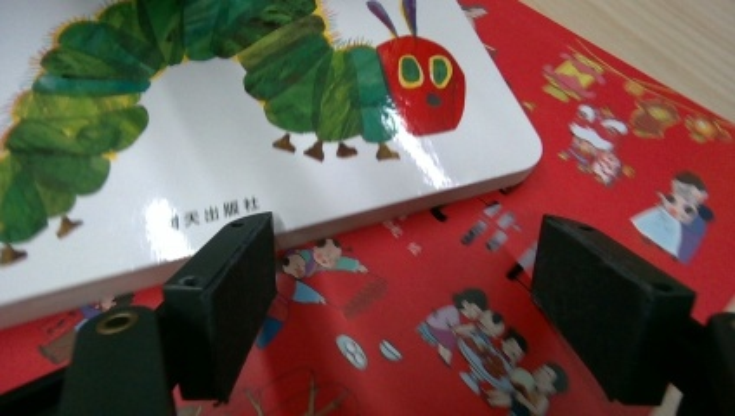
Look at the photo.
Relative to the camera, is pixel (482, 163) farther off than the red book at (607, 148)? (Y/N)
Answer:
N
Is it more than 20 cm from the camera to pixel (347, 56)? (Y/N)
Answer:
N
Depth to pixel (409, 170), please.
Answer:
Around 9.5 cm
Give an estimate of the distance between pixel (122, 51) and the red book at (607, 148).
Answer:
Around 15.2 cm
How far away from the viewer does pixel (345, 104) sit?
Answer:
Around 10.2 cm
how far away is pixel (274, 283) from the camera in this shot
Answer:
Around 10.1 cm
Distance of pixel (122, 51) from the lens?
Answer:
Around 10.7 cm
If I'm looking through this camera, how far away is pixel (425, 73)?
Answer:
Around 11.0 cm
